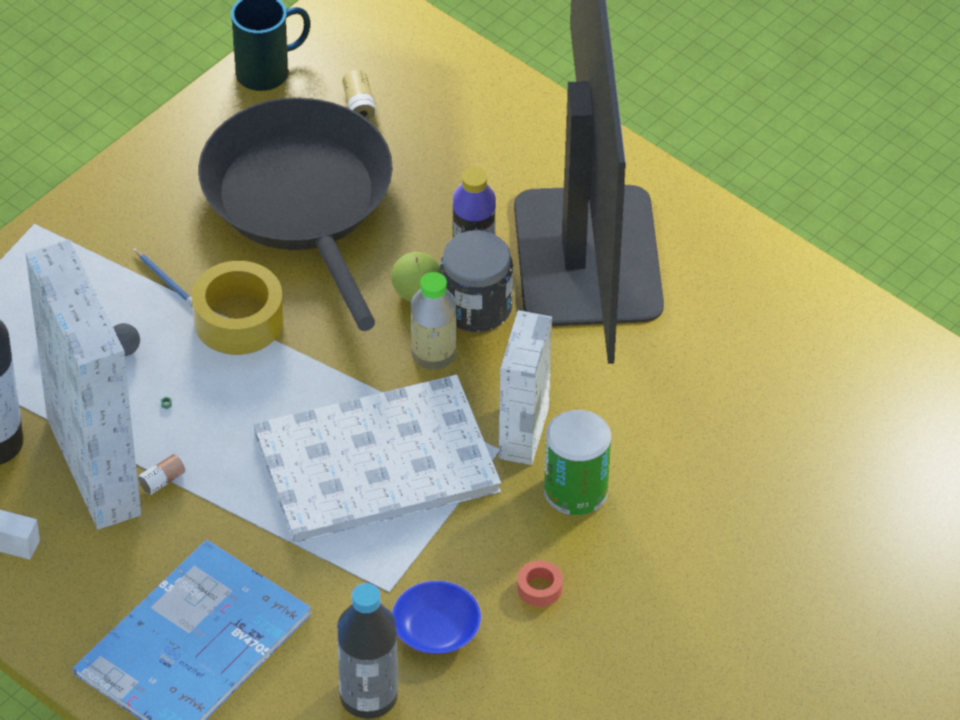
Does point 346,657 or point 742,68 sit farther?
point 742,68

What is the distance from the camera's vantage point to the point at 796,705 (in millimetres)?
4042

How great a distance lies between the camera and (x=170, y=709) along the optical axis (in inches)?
158.08

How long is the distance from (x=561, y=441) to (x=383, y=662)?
1.175 ft

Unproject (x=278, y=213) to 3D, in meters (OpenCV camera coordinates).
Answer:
(-0.248, -0.181, 4.500)

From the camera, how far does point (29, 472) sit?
4.243 m

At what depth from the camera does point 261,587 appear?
4.123m

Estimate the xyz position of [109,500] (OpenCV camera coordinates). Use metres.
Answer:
(-0.422, 0.160, 4.157)

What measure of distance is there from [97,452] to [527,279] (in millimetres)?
627

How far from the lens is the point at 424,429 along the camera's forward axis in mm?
4264

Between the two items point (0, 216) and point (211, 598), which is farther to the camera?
point (0, 216)

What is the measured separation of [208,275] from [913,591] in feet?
3.030

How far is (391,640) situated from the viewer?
393.7 cm

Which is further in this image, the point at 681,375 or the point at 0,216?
the point at 0,216

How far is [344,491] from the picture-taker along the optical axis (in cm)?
420.4

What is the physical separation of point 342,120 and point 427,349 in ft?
1.290

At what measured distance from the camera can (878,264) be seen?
17.347ft
